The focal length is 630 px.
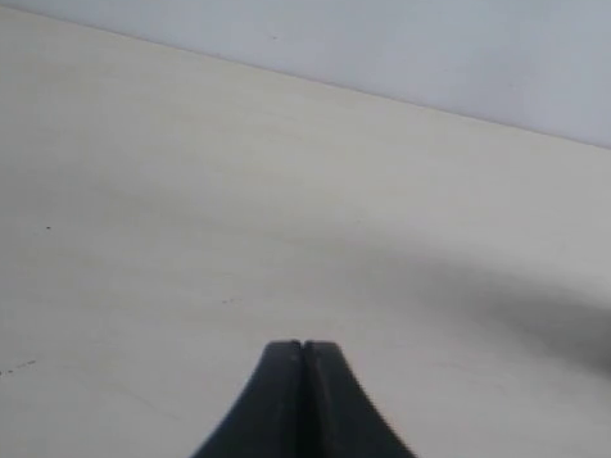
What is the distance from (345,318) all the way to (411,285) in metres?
0.066

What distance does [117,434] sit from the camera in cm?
30.2

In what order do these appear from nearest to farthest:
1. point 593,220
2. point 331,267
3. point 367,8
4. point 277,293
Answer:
point 277,293, point 331,267, point 593,220, point 367,8

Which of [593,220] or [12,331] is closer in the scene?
[12,331]

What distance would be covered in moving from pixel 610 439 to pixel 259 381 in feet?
1.117

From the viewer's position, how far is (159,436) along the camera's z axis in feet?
1.002

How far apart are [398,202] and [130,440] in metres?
0.300

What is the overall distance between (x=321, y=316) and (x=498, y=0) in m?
0.399

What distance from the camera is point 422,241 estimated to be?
0.485 metres

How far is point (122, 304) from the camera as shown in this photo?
366mm

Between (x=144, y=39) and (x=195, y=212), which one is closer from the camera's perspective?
(x=195, y=212)

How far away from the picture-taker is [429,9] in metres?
0.629

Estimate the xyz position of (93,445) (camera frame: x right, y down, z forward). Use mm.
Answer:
(-98, 100, 294)

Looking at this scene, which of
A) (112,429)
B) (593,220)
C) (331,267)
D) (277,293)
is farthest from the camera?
(593,220)

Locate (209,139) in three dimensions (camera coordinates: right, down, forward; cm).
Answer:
(-8.2, -7.7, 53.8)

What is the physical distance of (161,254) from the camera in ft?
1.336

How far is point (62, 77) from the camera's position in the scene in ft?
1.856

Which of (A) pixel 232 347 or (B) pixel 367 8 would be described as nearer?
(A) pixel 232 347

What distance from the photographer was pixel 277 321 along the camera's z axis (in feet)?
1.256

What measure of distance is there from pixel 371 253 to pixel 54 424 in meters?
0.242

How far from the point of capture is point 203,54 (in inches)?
26.52

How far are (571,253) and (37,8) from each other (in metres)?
0.571

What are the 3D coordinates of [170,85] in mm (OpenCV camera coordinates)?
(-129, -137, 600)
